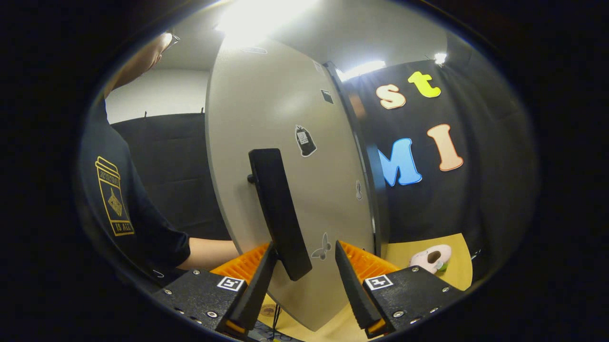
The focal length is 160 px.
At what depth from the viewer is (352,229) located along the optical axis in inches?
10.79

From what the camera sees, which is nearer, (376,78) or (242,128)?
(242,128)

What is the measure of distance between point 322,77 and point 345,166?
27.9 centimetres

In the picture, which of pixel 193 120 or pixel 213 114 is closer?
pixel 213 114

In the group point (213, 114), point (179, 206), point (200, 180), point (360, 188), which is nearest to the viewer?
point (213, 114)

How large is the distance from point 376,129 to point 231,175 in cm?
90.4

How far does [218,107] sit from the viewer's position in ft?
0.385

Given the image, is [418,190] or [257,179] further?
[418,190]

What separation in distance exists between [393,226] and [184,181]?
3.467 feet

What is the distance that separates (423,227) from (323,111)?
2.809 ft

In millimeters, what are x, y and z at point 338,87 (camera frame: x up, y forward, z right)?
(289, 367, 96)

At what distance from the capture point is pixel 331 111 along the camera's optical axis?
0.303m

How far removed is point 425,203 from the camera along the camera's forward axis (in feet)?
2.058

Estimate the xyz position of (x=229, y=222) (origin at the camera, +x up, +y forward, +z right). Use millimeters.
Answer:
(-45, 109, -64)

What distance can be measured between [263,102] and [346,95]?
303mm

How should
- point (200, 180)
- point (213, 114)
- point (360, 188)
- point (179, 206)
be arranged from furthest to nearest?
point (200, 180) > point (179, 206) > point (360, 188) > point (213, 114)

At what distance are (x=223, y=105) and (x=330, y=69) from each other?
42.5 cm

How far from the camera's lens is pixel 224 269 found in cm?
7.9

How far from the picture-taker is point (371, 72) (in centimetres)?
85.2

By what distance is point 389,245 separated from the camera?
2.065 feet

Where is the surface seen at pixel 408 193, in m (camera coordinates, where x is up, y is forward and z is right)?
(-0.115, 0.677, 0.552)

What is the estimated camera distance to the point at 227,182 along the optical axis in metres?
0.116

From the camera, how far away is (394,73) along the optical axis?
0.725m
